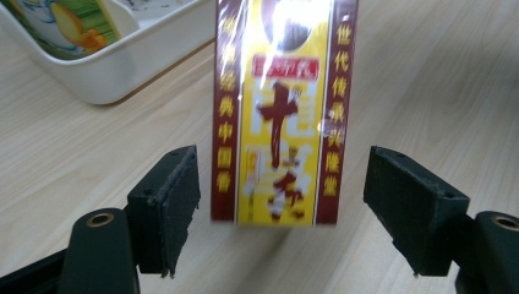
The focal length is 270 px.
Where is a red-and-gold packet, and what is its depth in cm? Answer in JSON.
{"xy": [285, 39], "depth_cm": 11.2}
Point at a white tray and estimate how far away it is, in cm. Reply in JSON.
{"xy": [103, 76], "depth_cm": 18.7}
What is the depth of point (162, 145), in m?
0.197
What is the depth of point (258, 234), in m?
0.163
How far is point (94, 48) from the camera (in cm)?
17.9
